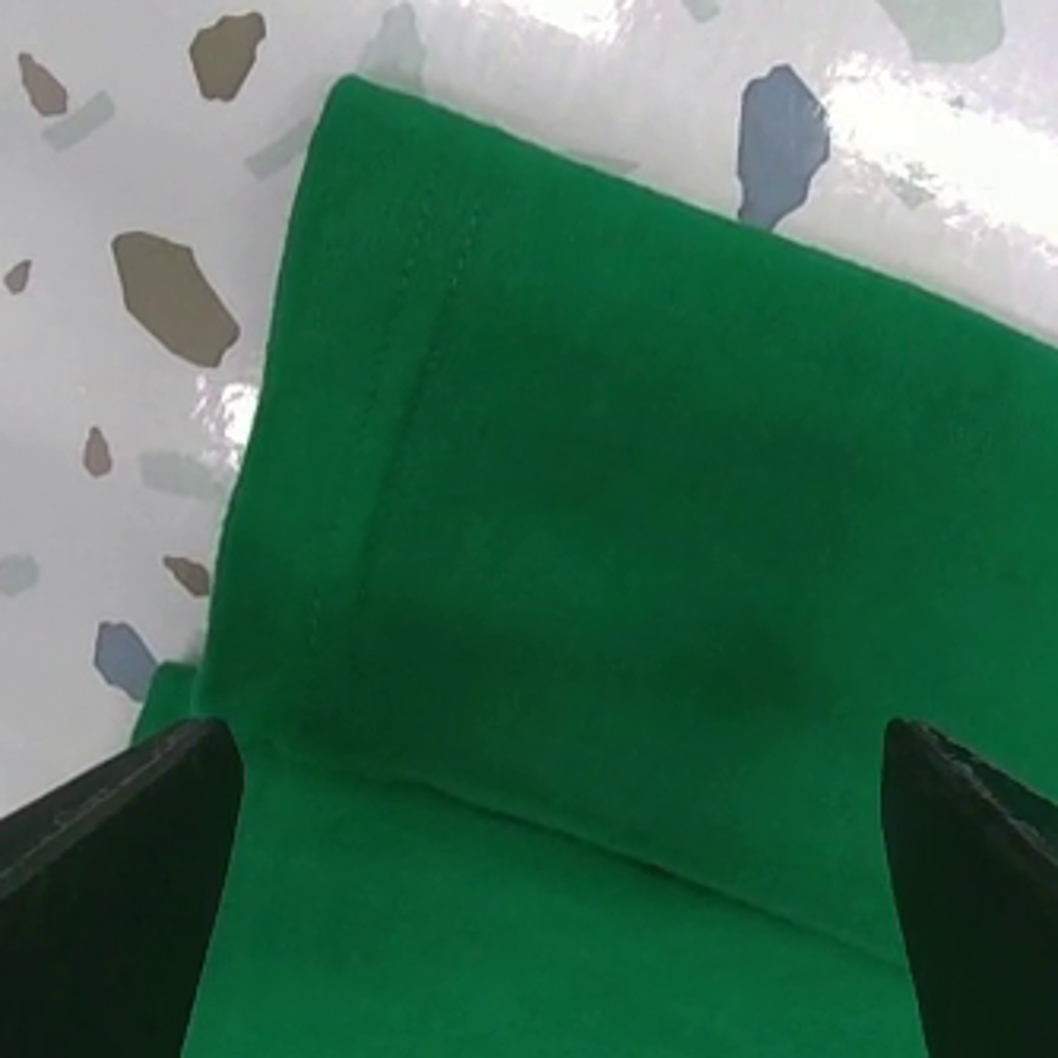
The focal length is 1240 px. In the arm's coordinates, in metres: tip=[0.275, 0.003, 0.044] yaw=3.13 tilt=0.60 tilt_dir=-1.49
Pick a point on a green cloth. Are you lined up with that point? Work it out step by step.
Green cloth: pixel (856, 568)
Where the gripper would land if it went straight down: (575, 658)
Error right in the picture ≈ 0.040 m
Error up in the picture ≈ 0.014 m
Picture right, in the arm's axes = (cos(yaw), sin(yaw)) = (cos(3.13), sin(3.13)) = (-1.000, 0.012)
Picture up, in the arm's axes = (-sin(yaw), cos(yaw)) = (-0.012, -1.000)
Move = error right × picture right + error up × picture up = 0.040 × (-1.000, 0.012) + 0.014 × (-0.012, -1.000) = (-0.040, -0.014) m
New position = tip + move = (0.275, 0.003) + (-0.040, -0.014) = (0.235, -0.011) m
Length of the move = √((-0.040)² + (-0.014)²) = 0.042 m
Lined up (within 0.02 m)? 0.042 ≥ 0.02, so no
